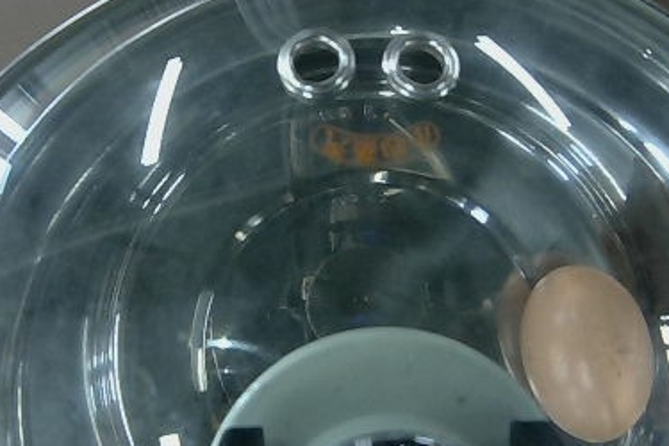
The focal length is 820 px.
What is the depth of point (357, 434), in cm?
14.9
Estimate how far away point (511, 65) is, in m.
0.234
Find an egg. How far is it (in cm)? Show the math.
Position in the image: (586, 336)
Edge pixels: (586, 266), (586, 439)
Size in pixels = 439 - 266 = 173 px
True size ≈ 5.5 cm
Distance from the camera = focal length × true size / size in pixels = 820 × 5.5 / 173 = 26.1 cm
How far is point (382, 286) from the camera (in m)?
0.291
